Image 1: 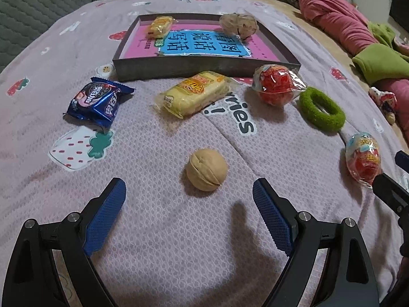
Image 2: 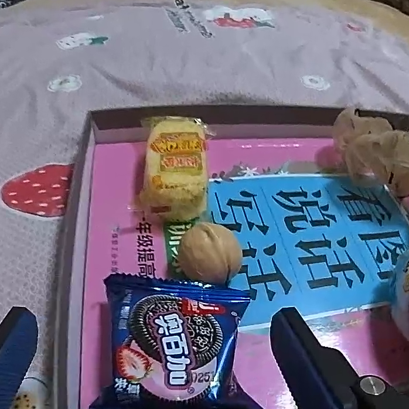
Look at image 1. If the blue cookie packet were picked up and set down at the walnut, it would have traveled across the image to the right.
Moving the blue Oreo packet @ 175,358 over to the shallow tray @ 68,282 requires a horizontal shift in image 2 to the left.
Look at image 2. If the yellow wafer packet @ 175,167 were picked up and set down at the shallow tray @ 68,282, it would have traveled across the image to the left.
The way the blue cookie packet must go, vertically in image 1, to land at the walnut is down.
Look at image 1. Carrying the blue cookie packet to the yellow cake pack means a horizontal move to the right in the frame.
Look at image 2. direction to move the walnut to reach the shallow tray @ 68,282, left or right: left
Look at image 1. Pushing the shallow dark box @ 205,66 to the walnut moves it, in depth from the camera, closer
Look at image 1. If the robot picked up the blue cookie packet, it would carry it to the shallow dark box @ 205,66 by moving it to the right in the frame.
